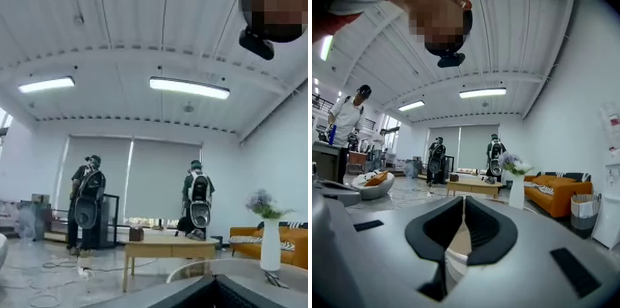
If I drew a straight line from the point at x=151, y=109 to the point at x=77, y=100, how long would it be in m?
1.6 meters.
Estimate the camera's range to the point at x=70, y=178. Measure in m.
3.9 meters.
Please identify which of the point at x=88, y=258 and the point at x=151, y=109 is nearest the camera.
The point at x=88, y=258.
